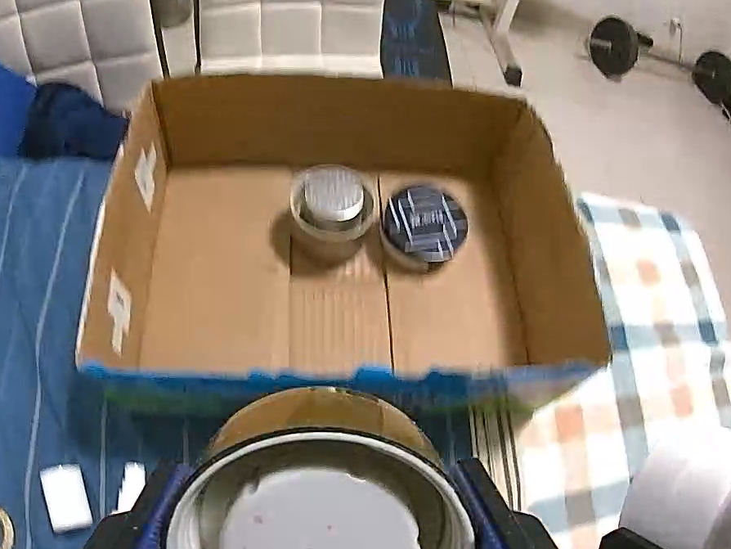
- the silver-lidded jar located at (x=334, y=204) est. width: 6.7 centimetres
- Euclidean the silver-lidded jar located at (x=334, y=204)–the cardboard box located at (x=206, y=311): 13.0 centimetres
